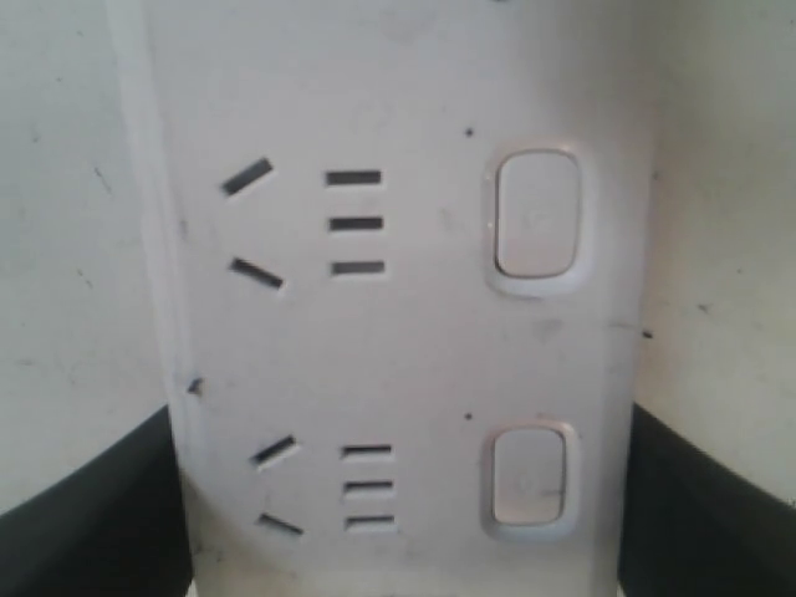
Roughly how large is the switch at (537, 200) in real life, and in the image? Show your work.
Physical size ~ 1.5 cm
Opposite edges: (536, 278), (539, 151)
Size in the image = sqrt((539 - 536)**2 + (278 - 151)**2) = 127 px
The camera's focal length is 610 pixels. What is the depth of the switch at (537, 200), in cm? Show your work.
Depth = focal length * physical size / size in the image = 610 * 1.5 / 127 = 7.2 cm
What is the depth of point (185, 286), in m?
0.07
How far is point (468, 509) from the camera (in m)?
0.08
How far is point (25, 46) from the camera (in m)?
0.11
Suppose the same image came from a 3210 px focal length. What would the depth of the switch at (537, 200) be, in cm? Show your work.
Depth = focal length * physical size / size in the image = 3210 * 1.5 / 127 = 37.9 cm
